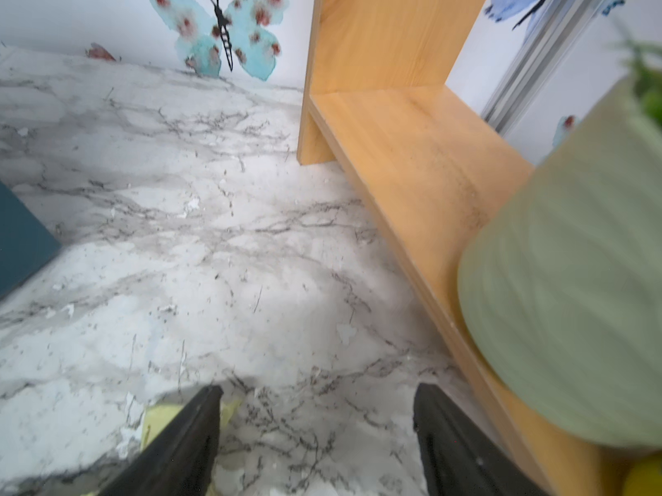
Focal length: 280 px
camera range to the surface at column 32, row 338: 158 mm
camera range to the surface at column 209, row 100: 323 mm
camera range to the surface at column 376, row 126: 224 mm
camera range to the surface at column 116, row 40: 321 mm
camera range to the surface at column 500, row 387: 128 mm
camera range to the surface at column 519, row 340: 107 mm
